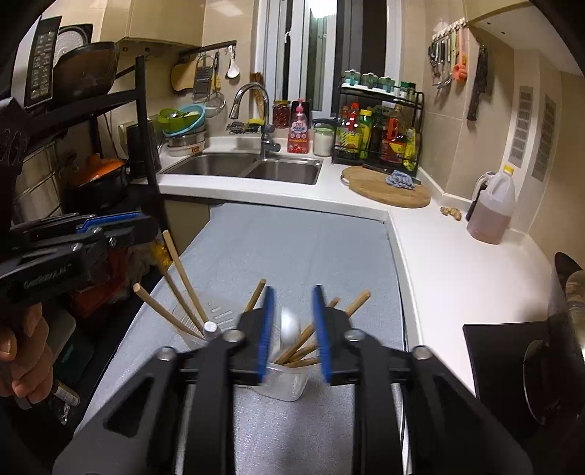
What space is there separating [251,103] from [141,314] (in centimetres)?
111.8

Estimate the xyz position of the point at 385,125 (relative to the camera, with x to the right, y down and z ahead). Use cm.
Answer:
(43.1, -52.6, 87.0)

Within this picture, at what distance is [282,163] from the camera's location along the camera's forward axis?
1011 mm

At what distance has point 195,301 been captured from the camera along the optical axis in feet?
0.72

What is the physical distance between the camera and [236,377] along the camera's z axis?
0.209ft

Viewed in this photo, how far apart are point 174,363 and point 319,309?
6.6 centimetres

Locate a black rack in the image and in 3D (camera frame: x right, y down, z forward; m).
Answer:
[145, 146], at (-0.506, -0.321, 0.607)

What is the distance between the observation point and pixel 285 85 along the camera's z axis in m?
1.04

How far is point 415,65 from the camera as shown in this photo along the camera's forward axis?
0.72 m

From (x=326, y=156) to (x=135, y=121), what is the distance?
1.01 m

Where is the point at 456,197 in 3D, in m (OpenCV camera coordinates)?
(0.575, -0.148, 0.621)

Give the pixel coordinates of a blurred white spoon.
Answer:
[289, 324]

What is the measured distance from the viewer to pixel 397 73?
82.5 centimetres

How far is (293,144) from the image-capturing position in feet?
3.44

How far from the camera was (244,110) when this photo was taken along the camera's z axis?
1042 mm

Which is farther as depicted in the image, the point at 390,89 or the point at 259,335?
the point at 390,89

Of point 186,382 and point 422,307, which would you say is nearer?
point 186,382

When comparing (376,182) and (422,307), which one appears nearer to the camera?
(422,307)

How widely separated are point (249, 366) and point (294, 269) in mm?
407
